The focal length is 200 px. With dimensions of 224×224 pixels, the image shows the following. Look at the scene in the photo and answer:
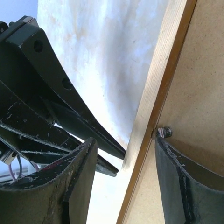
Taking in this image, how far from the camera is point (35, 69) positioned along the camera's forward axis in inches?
5.36

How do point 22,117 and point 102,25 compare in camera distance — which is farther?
point 102,25

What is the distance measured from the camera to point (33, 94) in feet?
0.53

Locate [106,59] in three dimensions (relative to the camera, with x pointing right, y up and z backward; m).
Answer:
(-0.006, 0.059, -0.229)

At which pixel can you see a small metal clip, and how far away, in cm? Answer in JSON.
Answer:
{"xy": [164, 132], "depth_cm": 14.2}

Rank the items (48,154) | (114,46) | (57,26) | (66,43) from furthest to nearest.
(57,26) > (66,43) > (114,46) > (48,154)

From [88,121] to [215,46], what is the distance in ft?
0.34

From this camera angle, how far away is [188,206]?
6.6 centimetres

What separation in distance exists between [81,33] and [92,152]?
0.672ft

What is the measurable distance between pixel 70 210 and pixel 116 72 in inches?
6.17

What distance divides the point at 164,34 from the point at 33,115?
0.329 feet

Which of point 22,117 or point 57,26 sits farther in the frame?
point 57,26

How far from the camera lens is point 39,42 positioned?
134 millimetres

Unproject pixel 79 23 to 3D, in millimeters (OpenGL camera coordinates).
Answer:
(-44, 124, -286)

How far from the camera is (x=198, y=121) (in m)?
0.12

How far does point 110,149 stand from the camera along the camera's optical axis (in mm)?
174

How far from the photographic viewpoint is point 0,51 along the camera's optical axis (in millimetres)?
127

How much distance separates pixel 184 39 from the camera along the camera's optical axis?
0.12 metres
